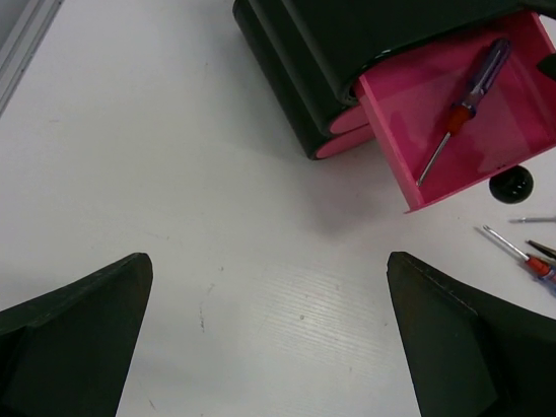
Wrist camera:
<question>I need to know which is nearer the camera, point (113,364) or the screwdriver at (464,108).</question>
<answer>point (113,364)</answer>
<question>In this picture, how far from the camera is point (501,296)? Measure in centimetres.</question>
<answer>roughly 41.5 centimetres</answer>
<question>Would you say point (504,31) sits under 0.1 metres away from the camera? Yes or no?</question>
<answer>no</answer>
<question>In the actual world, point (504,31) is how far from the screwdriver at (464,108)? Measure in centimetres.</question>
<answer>roughly 8.4 centimetres</answer>
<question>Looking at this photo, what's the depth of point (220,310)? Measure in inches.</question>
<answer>roughly 14.9 inches</answer>
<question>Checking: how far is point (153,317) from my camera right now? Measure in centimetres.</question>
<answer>roughly 37.1 centimetres</answer>
